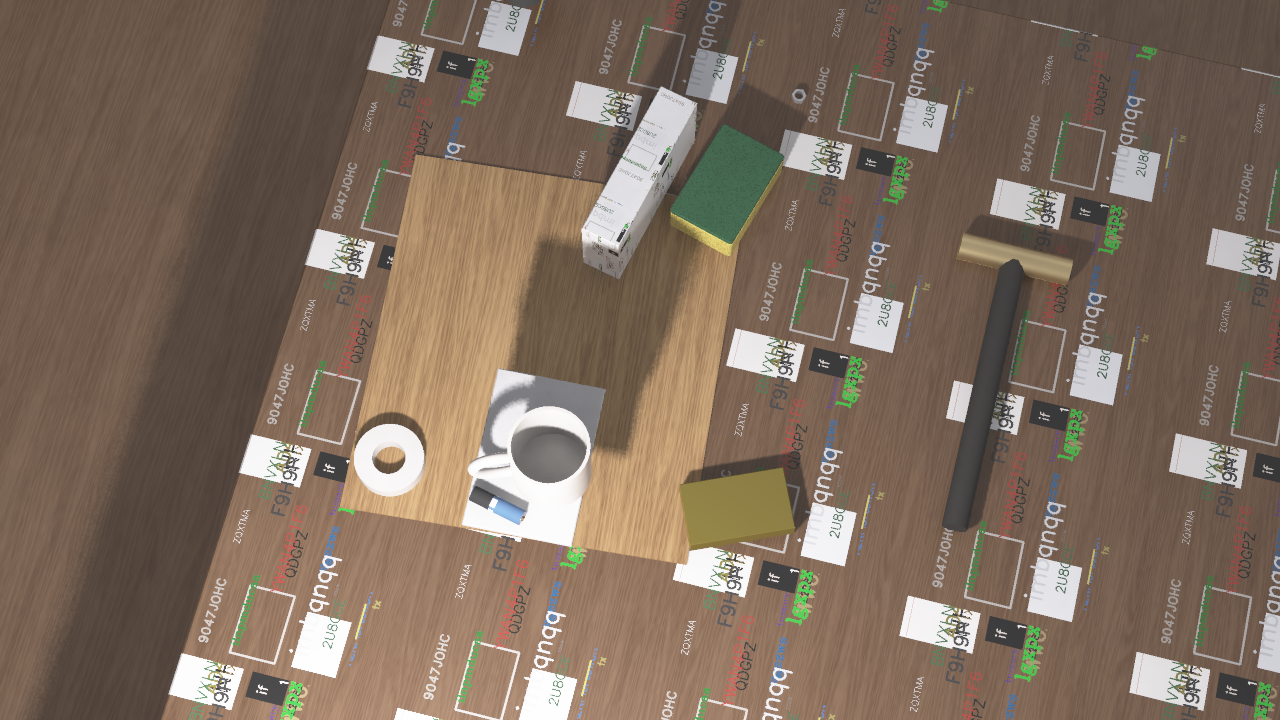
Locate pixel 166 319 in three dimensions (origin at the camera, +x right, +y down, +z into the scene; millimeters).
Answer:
(-616, -53, 2736)

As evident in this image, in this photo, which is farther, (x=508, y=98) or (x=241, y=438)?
(x=241, y=438)

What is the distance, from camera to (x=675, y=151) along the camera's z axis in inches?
80.44

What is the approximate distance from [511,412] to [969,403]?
1.499 ft

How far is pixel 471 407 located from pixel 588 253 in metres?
0.188

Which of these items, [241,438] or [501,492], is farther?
[241,438]

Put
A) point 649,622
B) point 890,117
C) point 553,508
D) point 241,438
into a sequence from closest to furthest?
point 553,508
point 649,622
point 890,117
point 241,438

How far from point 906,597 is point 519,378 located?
426mm

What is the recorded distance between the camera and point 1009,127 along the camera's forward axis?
2.130 meters

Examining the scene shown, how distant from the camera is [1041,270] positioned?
6.757ft

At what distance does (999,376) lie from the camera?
6.658ft

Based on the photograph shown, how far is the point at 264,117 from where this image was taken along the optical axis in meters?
2.822

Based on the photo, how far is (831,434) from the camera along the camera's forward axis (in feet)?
6.668

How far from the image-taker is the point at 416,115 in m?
2.131

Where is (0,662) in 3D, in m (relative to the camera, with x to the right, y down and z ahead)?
(-0.790, 0.374, 2.600)

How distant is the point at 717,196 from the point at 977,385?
1.023 ft

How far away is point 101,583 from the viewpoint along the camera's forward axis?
263.1 cm
